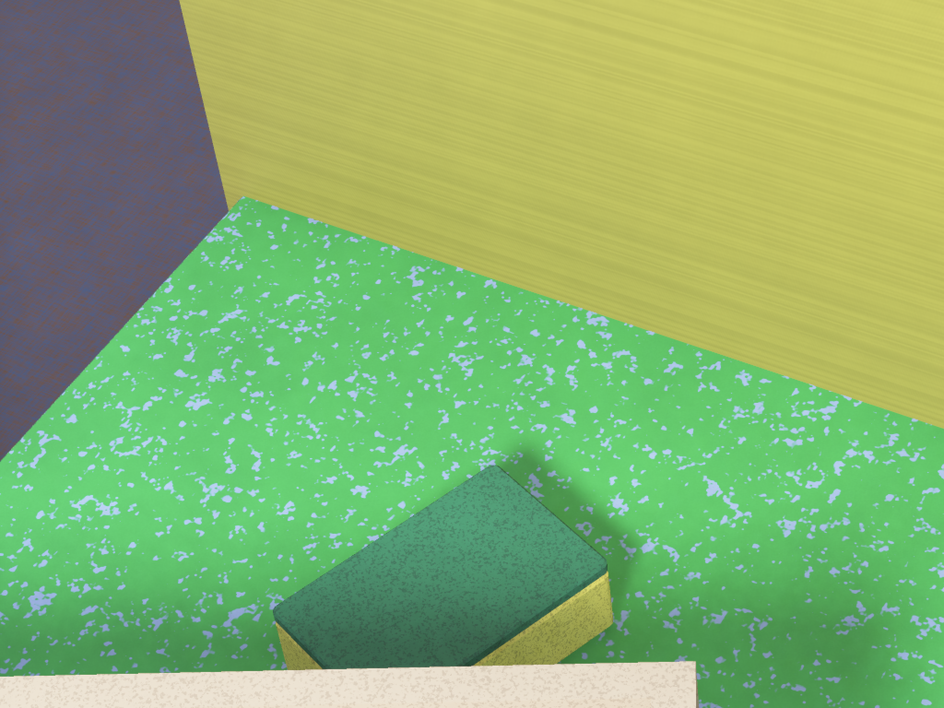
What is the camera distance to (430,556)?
1021 mm

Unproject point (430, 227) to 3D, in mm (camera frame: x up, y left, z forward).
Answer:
(59, 19, 1188)

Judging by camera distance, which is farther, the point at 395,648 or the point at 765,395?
the point at 765,395

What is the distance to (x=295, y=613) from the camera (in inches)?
39.69

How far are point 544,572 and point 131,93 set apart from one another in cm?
150.1

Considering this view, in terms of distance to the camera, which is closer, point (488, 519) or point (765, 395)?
point (488, 519)

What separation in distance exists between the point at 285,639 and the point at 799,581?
0.690 ft

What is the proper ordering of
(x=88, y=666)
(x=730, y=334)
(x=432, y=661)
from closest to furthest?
(x=432, y=661) < (x=88, y=666) < (x=730, y=334)

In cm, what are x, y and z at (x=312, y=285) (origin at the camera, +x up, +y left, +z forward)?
(3.2, 7.5, 119.9)

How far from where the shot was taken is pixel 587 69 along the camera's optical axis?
1060 mm

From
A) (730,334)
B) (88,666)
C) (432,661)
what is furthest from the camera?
(730,334)

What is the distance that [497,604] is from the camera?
1.000 m

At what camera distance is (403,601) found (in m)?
1.006

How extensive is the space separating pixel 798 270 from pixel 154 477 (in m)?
0.294

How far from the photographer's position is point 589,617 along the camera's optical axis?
3.350 feet

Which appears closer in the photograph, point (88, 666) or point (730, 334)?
point (88, 666)

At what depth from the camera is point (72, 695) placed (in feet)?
2.691

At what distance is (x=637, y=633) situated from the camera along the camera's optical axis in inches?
40.66

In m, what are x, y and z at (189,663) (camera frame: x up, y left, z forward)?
(-0.126, 0.115, 1.047)

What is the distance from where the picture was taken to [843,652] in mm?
1015

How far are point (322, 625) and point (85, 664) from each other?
0.374ft

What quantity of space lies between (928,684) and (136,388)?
1.265ft

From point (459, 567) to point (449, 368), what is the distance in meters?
0.156
